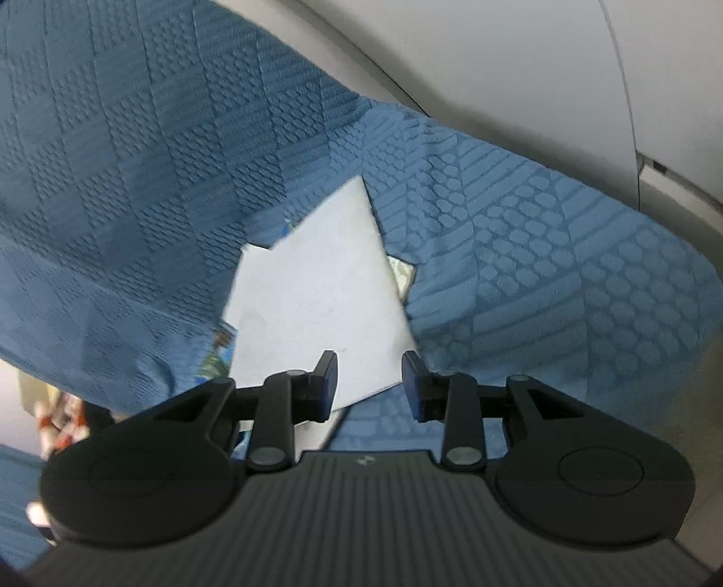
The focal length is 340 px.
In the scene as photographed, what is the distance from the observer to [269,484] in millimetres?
48

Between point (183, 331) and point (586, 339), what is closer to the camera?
point (586, 339)

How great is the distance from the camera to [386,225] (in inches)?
10.42

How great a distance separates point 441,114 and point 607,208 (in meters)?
0.371

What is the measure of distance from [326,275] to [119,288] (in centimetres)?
28.3

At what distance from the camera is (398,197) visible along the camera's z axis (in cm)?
26.5

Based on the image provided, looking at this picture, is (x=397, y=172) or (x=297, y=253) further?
(x=297, y=253)

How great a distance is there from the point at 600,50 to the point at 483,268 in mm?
179

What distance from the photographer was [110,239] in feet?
1.017

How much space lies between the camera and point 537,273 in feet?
0.551

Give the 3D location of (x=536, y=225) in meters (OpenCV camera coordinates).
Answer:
(0.099, -0.032, 0.177)

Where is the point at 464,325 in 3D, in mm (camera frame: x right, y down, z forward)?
(57, 26, 190)

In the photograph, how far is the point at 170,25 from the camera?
21.2 cm

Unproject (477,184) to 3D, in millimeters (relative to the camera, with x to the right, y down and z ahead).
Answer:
(77, -67, 217)

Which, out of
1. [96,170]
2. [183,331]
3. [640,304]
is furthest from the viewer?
[183,331]

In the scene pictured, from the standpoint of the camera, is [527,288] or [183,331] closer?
[527,288]

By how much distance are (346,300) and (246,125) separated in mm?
223

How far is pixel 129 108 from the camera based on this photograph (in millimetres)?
247

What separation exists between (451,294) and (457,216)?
5.6cm

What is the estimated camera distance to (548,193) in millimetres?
177

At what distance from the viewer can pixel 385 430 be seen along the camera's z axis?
7.86 inches

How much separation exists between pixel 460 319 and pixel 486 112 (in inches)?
11.77

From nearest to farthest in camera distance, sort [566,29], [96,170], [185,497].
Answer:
[185,497]
[566,29]
[96,170]
